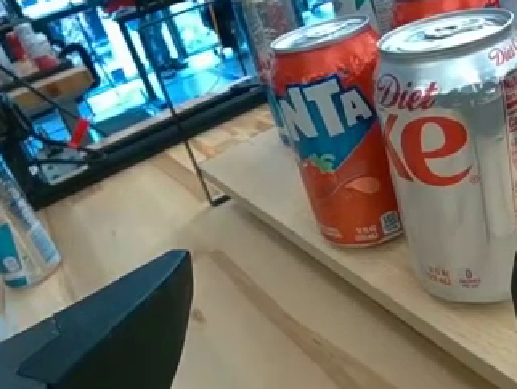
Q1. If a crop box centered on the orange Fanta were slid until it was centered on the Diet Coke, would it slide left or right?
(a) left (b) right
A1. (b) right

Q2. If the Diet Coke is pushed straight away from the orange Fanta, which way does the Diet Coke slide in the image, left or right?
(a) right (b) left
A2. (a) right

